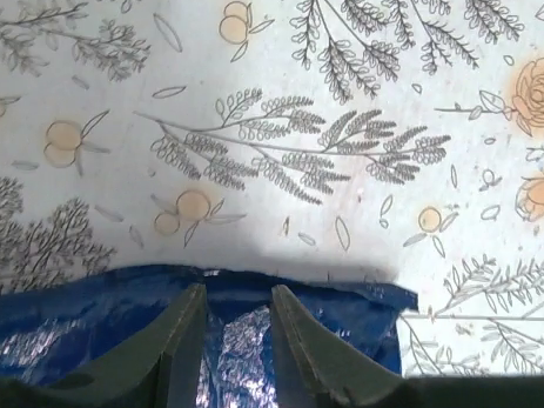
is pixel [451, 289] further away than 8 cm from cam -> Yes.
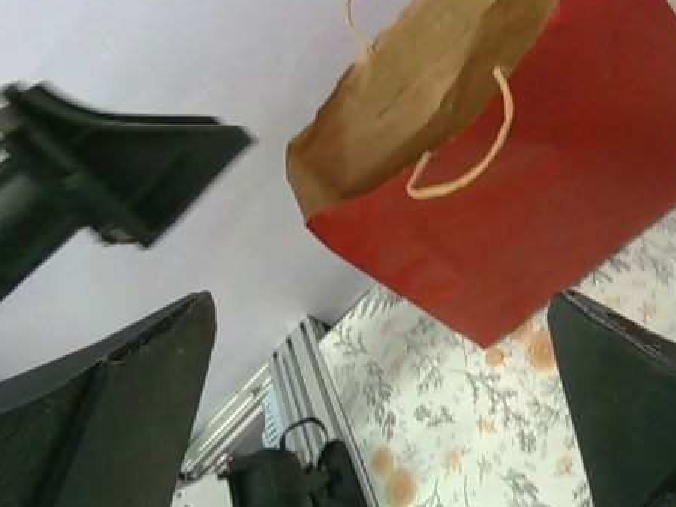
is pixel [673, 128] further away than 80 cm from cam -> No.
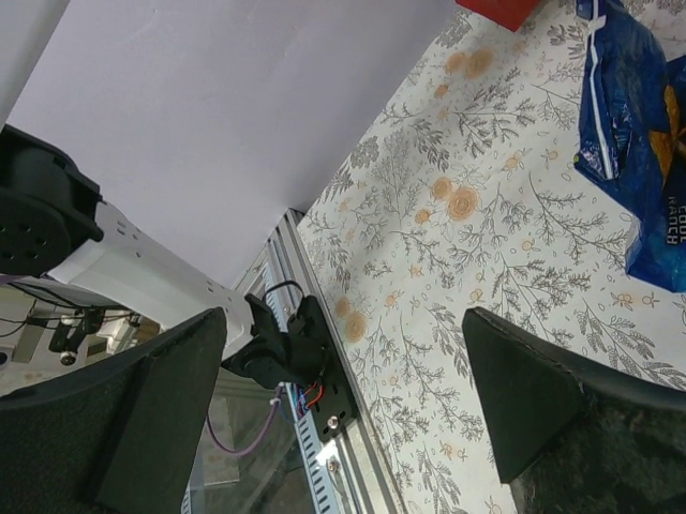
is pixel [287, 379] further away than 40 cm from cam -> Yes.
